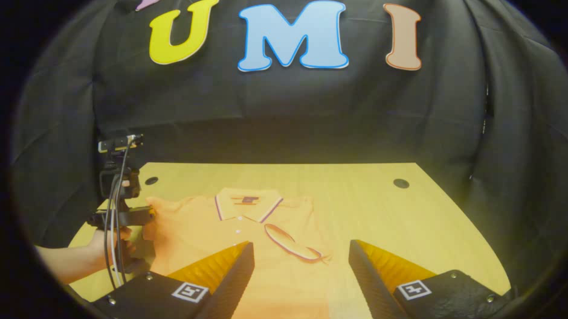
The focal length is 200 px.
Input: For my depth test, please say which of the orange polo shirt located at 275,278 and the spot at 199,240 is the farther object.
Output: The spot at 199,240.
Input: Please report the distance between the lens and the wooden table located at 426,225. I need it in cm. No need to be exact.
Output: 34 centimeters.
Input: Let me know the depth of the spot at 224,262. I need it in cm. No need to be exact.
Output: 11 centimeters.
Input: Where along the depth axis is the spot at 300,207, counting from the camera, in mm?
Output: 438 millimeters.
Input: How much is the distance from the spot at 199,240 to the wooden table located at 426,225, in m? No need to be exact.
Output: 0.53 meters.
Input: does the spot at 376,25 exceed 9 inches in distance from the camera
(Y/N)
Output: Y.
